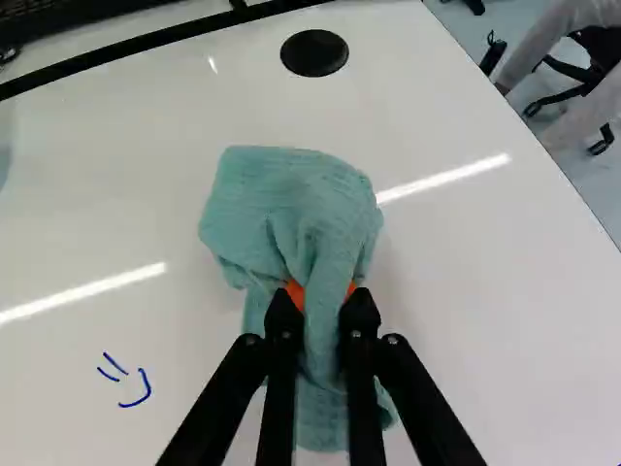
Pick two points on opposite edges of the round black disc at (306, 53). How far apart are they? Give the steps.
True span ≈ 9.1 cm
Endpoints: (279, 53), (348, 53)
Apparent span = 348 - 279 = 69 px
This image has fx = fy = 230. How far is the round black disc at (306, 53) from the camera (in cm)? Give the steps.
Depth = focal length · true span / apparent span = 230 · 9.1 / 69 = 30.3 cm
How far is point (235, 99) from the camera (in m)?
0.283
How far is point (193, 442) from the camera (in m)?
0.081
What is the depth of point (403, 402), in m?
0.106
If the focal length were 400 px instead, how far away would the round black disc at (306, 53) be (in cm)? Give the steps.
Depth = focal length · true span / apparent span = 400 · 9.1 / 69 = 52.8 cm
